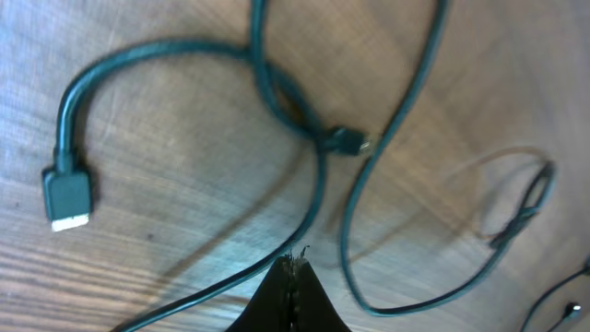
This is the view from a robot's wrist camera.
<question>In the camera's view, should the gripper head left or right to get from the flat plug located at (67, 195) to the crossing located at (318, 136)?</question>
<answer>Right.</answer>
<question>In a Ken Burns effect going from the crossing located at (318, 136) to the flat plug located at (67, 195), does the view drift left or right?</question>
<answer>Left.</answer>
